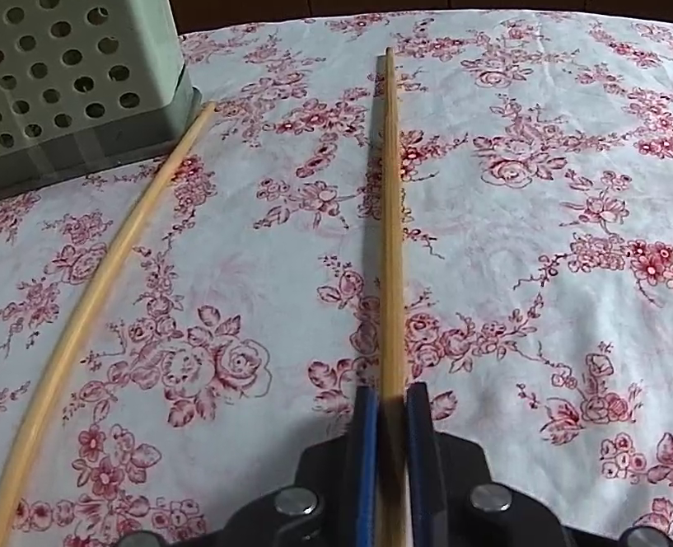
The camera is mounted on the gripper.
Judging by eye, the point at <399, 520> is 10.9 cm from the camera.
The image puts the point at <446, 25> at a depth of 28.4 cm.
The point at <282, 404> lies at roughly 13.5 cm from the camera.
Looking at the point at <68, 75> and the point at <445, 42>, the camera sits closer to the point at <68, 75>.
